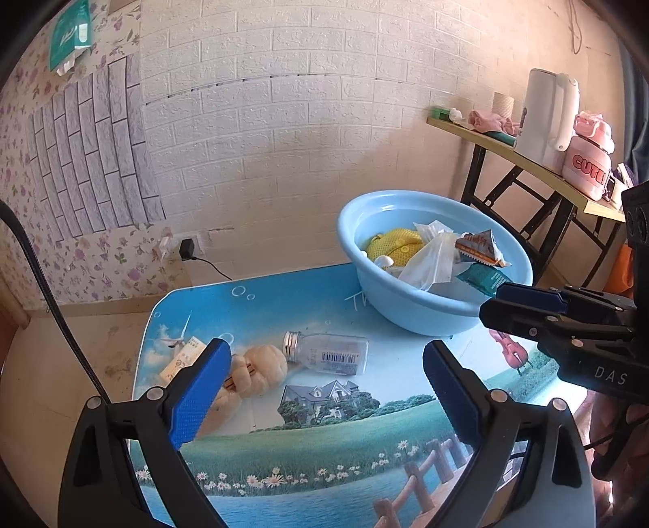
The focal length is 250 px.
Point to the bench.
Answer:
(345,439)

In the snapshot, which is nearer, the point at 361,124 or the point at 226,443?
the point at 226,443

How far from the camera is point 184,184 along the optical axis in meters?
0.655

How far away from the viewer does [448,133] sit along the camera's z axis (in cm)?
69.6

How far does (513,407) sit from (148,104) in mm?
873

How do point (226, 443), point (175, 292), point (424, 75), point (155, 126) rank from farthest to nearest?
point (424, 75) → point (155, 126) → point (175, 292) → point (226, 443)

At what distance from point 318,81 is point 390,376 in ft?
2.331

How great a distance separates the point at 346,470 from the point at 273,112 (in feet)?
2.499

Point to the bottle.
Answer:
[329, 352]

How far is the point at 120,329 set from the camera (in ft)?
2.769

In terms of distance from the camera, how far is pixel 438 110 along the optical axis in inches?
23.87

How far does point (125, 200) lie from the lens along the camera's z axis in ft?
2.040

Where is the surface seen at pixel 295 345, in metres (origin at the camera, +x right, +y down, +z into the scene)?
(-0.029, 0.071, 0.231)

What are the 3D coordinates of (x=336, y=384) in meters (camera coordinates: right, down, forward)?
(0.010, 0.112, 0.229)

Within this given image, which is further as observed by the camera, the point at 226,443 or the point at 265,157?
the point at 265,157

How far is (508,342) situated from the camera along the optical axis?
0.846 ft

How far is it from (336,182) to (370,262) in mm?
612

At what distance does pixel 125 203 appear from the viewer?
2.053ft

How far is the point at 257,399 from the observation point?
213 mm
